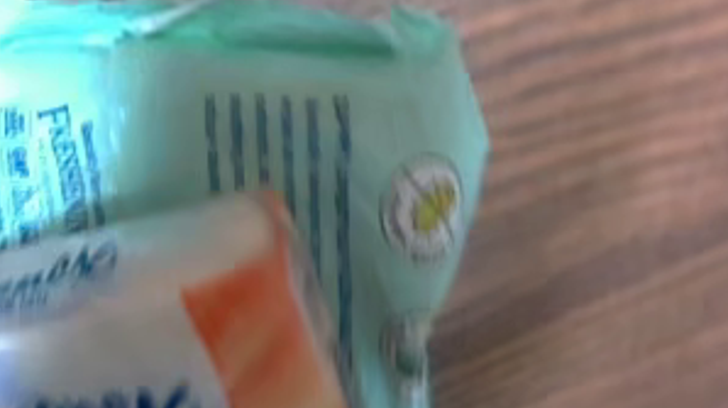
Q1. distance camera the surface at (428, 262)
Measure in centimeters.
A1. 10.2 centimeters

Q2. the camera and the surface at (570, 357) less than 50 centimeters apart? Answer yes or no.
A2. yes

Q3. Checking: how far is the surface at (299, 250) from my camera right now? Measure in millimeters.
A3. 94 millimeters

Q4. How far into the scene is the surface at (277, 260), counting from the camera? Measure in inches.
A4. 3.5 inches

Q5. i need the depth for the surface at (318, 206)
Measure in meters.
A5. 0.096 meters

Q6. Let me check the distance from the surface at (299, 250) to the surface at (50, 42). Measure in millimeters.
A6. 40 millimeters

